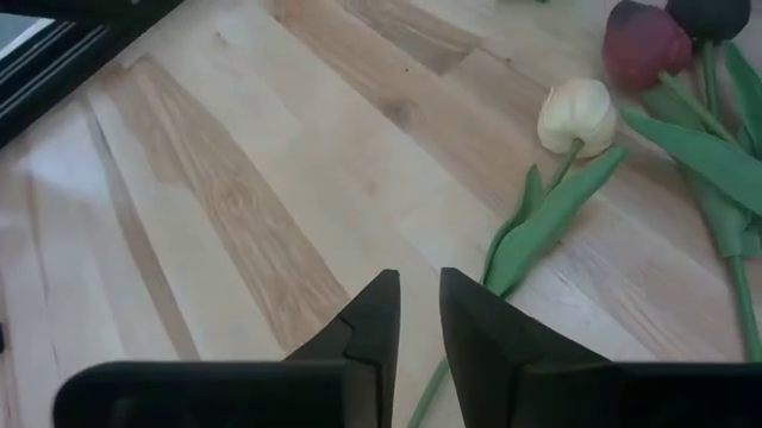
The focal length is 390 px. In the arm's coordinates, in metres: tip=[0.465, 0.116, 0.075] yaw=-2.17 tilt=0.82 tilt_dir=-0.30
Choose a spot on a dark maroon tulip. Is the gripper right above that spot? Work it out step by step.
Dark maroon tulip: pixel (644, 44)
Where the gripper would land: (457, 324)
Gap right in the picture: about 0.104 m
Gap up in the picture: about 0.127 m
Picture right, in the arm's axes = (cos(yaw), sin(yaw)) = (cos(-2.17), sin(-2.17)) = (-0.564, -0.826)
Picture up, in the arm's axes = (-sin(yaw), cos(yaw)) = (0.826, -0.564)
Move = gap right * picture right + gap up * picture up = 0.104 * (-0.564, -0.826) + 0.127 * (0.826, -0.564) = (0.046, -0.158) m
New position = tip + move = (0.465, 0.116) + (0.046, -0.158) = (0.511, -0.042) m
Distance to move = sqrt(0.046^2 + (-0.158)^2) = 0.165 m
Lined up (within 0.02 m)? 0.165 >= 0.02, so no
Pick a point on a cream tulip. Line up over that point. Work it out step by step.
Cream tulip: pixel (576, 115)
Where the gripper would land: (457, 324)
Gap right in the picture: about 0.067 m
Gap up in the picture: about 0.093 m
Picture right, in the arm's axes = (cos(yaw), sin(yaw)) = (cos(-2.17), sin(-2.17)) = (-0.564, -0.826)
Picture up, in the arm's axes = (-sin(yaw), cos(yaw)) = (0.826, -0.564)
Move = gap right * picture right + gap up * picture up = 0.067 * (-0.564, -0.826) + 0.093 * (0.826, -0.564) = (0.039, -0.108) m
New position = tip + move = (0.465, 0.116) + (0.039, -0.108) = (0.504, 0.008) m
Distance to move = sqrt(0.039^2 + (-0.108)^2) = 0.115 m
Lined up already (within 0.02 m)? 0.115 >= 0.02, so no
